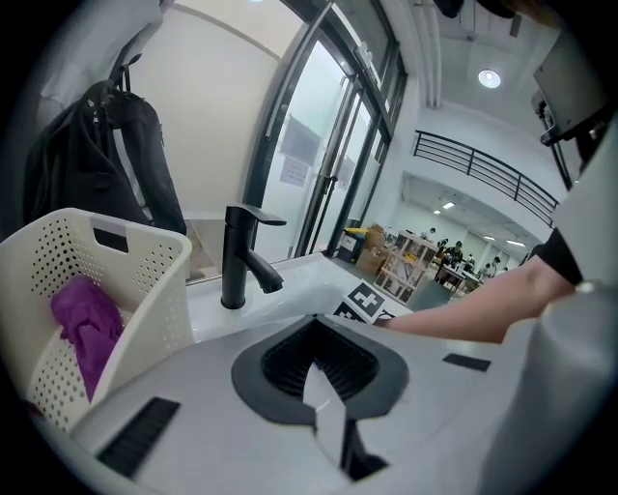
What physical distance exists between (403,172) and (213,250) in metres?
4.07

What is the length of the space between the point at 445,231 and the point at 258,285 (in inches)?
212.04

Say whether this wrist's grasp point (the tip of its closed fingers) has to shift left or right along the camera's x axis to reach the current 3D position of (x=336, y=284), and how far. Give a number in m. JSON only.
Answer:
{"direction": "right", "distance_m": 0.066}

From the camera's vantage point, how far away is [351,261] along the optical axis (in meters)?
2.59

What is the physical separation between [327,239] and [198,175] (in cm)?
188.3

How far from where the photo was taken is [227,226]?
0.595 ft

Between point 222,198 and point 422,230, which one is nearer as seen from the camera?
point 222,198

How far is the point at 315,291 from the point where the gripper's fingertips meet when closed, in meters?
0.27

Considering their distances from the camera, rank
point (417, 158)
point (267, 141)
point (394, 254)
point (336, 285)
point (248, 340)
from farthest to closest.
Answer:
point (417, 158) → point (394, 254) → point (267, 141) → point (336, 285) → point (248, 340)

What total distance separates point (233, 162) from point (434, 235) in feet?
17.02

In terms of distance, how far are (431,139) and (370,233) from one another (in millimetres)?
3285

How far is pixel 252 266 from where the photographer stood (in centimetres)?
17.3

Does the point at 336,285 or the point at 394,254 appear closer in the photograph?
the point at 336,285

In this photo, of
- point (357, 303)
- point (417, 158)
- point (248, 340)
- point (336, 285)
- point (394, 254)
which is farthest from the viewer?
point (417, 158)

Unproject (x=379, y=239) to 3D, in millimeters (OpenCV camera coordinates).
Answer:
(1190, -95, 2414)

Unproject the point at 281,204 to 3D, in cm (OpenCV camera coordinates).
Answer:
(-26.5, -36.3, 127.3)

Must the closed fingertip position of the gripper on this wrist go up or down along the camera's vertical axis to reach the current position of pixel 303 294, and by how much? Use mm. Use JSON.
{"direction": "down", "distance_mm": 68}

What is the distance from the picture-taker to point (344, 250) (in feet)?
8.35

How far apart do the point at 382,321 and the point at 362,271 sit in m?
2.35

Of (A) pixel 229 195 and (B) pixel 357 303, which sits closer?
(B) pixel 357 303

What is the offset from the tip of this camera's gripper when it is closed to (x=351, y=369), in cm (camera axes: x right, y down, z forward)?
(1.6, 1.8, -4.3)

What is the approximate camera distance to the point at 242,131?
2.397ft

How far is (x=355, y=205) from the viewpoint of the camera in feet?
8.26

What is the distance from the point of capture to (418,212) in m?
3.81

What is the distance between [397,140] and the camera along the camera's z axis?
93.85 inches

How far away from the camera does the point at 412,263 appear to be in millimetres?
1696

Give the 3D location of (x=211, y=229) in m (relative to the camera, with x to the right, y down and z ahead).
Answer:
(-0.707, -0.108, 0.925)
